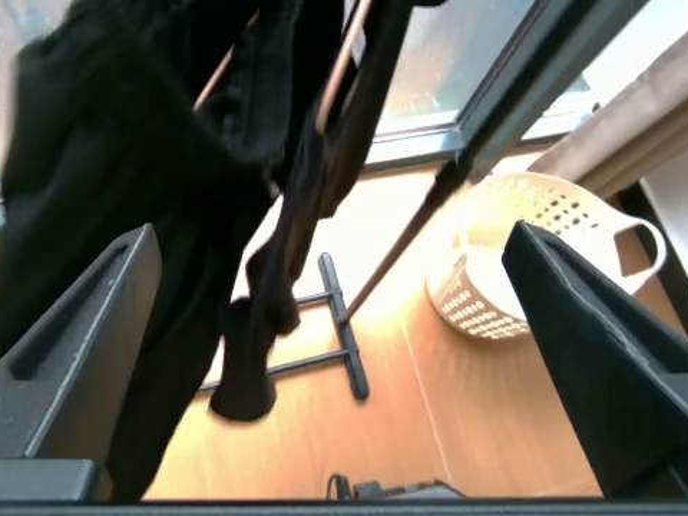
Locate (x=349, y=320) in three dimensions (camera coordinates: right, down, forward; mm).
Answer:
(9, 161, 1216)

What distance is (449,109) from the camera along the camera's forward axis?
1.468m

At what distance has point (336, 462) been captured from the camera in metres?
1.155

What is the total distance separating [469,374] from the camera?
1304 mm

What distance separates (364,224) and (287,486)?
750 millimetres

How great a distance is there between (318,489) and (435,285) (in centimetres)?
60.2

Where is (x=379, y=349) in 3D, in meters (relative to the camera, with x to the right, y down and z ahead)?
(0.092, 0.248, 1.287)

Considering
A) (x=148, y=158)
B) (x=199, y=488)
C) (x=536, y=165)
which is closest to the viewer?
(x=148, y=158)

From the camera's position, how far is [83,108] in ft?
0.586

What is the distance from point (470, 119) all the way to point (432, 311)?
0.598 m

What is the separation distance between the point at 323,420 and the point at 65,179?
1.103 meters

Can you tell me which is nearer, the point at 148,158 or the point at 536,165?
the point at 148,158

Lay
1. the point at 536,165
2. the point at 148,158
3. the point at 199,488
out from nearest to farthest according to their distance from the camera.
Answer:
1. the point at 148,158
2. the point at 199,488
3. the point at 536,165

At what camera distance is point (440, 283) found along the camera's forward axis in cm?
124.6

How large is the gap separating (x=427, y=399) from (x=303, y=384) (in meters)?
0.335

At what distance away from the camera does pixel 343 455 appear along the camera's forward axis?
1.166 m

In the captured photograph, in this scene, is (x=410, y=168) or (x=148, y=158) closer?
(x=148, y=158)

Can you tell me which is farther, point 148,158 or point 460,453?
point 460,453

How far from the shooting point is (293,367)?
1.213 metres

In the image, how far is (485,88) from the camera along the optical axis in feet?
4.445

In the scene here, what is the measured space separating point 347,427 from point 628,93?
3.425 feet

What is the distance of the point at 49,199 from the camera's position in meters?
0.183

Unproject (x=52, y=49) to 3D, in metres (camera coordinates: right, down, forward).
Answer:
(-0.117, -0.084, 0.174)
